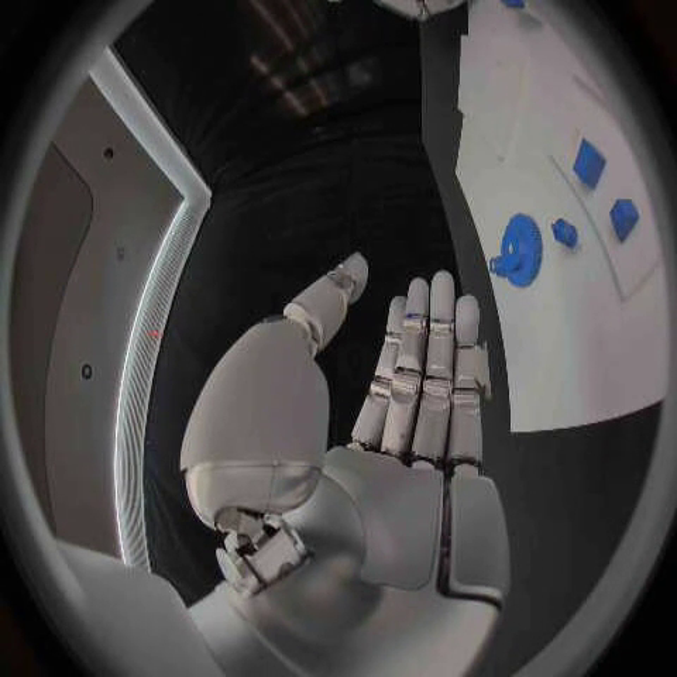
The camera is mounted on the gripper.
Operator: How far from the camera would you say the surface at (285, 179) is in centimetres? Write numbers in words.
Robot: one hundred three centimetres
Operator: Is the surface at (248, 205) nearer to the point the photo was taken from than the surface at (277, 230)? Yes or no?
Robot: no
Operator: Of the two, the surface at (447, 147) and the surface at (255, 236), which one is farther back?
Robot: the surface at (255, 236)
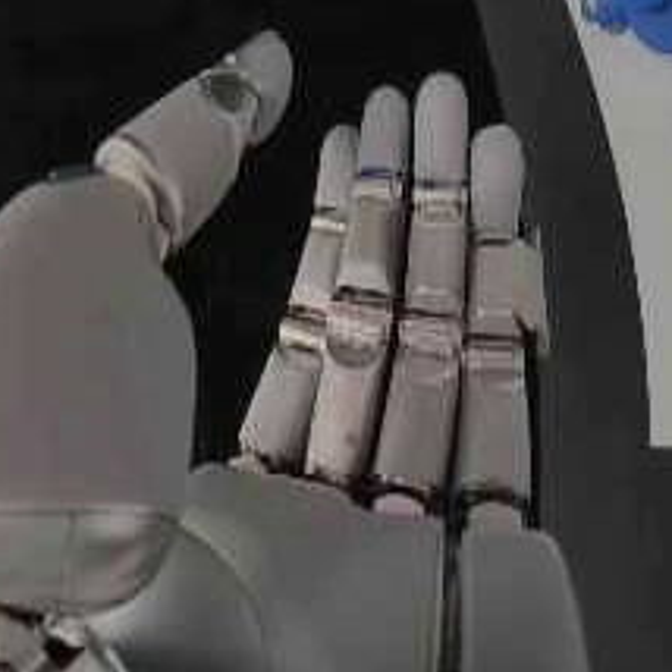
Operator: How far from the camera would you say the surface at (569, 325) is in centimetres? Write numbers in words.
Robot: twenty-seven centimetres
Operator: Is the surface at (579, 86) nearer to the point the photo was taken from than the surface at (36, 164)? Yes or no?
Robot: yes
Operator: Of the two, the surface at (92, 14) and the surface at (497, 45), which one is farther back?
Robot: the surface at (92, 14)
